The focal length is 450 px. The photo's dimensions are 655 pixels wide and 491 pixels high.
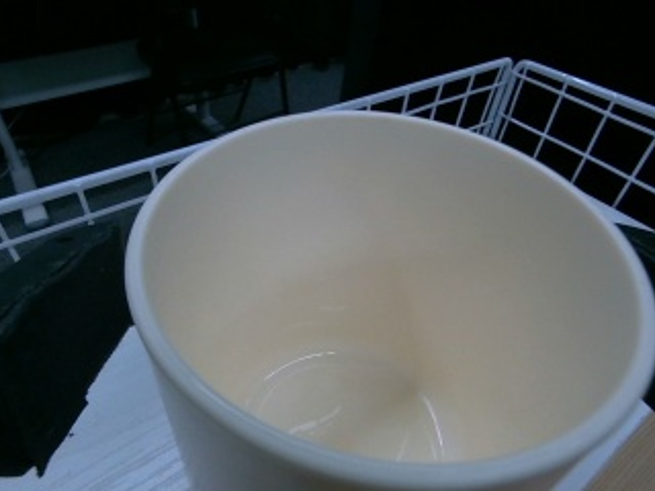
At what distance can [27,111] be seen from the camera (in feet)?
5.48

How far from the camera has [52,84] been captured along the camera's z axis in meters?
1.57

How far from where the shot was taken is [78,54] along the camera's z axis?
5.215 ft

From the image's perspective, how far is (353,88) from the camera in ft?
4.46

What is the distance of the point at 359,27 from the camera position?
4.030 ft

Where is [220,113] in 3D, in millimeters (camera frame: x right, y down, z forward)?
(-493, -606, 2031)

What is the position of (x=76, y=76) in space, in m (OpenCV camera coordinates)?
(-0.920, -0.621, 1.606)

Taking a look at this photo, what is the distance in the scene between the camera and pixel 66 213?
154.4 cm

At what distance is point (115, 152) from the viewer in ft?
5.88

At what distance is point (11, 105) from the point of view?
151.2 centimetres

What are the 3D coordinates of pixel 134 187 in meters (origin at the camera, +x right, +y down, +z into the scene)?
(-0.747, -0.225, 1.701)

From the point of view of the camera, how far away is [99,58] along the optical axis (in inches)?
64.34

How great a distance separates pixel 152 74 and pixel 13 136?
1.936 feet
